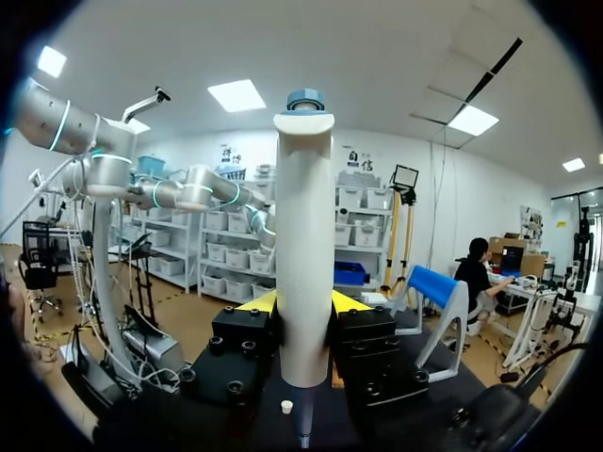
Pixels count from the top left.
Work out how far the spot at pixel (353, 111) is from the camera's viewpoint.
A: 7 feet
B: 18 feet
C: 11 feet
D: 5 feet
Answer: A
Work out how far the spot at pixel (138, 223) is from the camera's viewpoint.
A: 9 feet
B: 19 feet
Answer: A
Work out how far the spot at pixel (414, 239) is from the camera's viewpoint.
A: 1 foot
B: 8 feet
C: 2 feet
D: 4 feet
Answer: B
